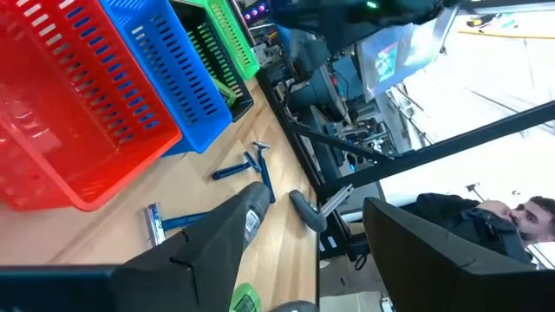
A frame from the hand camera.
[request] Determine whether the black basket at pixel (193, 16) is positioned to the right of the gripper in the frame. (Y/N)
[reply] N
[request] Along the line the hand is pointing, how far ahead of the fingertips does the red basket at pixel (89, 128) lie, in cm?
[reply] 12.9 cm
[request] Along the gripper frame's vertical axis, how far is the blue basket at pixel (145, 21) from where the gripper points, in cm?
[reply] up: 9.6 cm
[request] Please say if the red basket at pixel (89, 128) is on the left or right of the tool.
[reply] left
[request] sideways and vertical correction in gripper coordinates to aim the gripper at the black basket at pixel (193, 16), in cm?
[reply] left: 14.3 cm; up: 11.4 cm
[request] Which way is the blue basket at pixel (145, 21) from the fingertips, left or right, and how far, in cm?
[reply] left: 16.9 cm
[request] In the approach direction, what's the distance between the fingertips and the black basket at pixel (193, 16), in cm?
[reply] 37.6 cm
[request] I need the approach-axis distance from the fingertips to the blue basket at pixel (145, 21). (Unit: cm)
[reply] 26.5 cm
